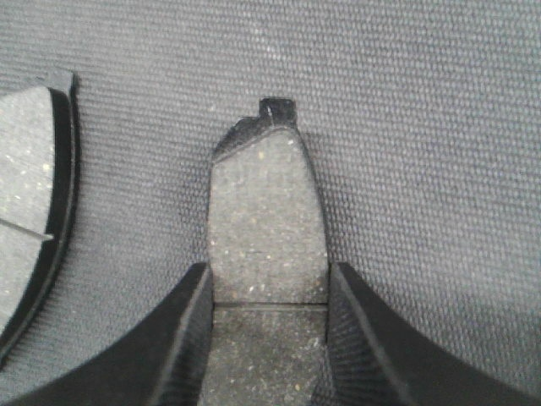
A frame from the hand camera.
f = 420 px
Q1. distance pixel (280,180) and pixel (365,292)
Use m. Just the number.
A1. 0.035

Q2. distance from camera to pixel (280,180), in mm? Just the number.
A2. 110

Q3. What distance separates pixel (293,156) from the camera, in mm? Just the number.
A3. 110

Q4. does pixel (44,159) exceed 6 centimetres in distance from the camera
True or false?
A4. true

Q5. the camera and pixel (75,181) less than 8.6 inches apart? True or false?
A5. true

